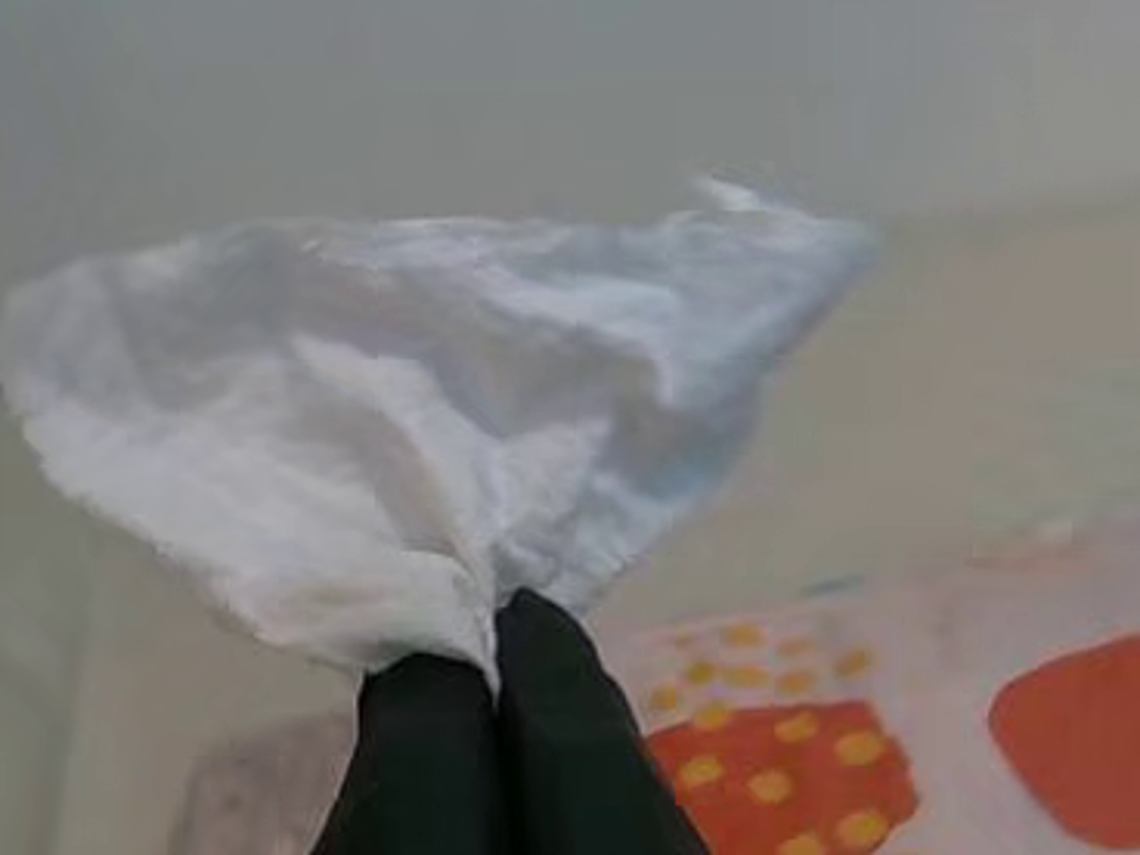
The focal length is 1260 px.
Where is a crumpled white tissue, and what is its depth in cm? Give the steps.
Pixel: (398, 429)
Edges: (46, 475), (755, 411)
Size in pixels = sqrt((755 - 46)^2 + (475 - 411)^2) = 712 px
Real size ≈ 6.7 cm
Depth = focal length * real size / size in pixels = 1260 * 6.7 / 712 = 11.9 cm
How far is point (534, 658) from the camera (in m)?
0.094
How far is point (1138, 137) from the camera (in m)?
0.823
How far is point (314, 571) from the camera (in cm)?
11.0
